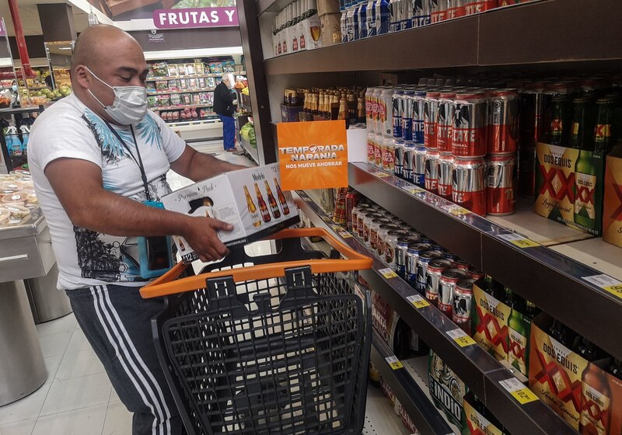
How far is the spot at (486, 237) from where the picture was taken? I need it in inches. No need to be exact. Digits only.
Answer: 49
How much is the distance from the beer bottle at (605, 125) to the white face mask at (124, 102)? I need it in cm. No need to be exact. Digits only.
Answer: 98
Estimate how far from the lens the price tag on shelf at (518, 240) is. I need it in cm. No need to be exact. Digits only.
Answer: 122
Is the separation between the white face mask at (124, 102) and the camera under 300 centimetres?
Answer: yes
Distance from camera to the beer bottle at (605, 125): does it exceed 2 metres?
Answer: no
